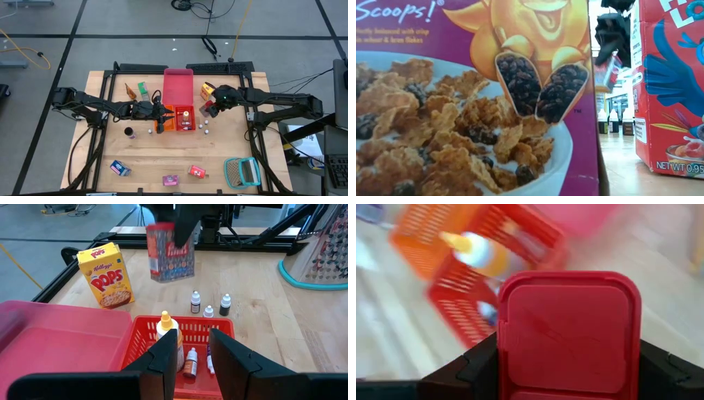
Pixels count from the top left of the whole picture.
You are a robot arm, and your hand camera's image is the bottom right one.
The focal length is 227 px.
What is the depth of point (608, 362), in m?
0.071
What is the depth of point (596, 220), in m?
0.246
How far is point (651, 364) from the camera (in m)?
0.068
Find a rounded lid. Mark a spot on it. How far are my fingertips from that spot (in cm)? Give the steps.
Where the fingertips would meet: at (557, 335), depth ≈ 10.9 cm
Rounded lid: at (570, 337), depth ≈ 7.3 cm
Forward = object depth − fingertip depth = 7.3 − 10.9 = -3.6 cm
Right of the fingertips ≈ 0.1 cm
Down from the fingertips ≈ -0.5 cm
Total distance = √(forward² + right² + down²) = √((-3.6)² + 0.1² + (-0.5)²) = 3.6 cm
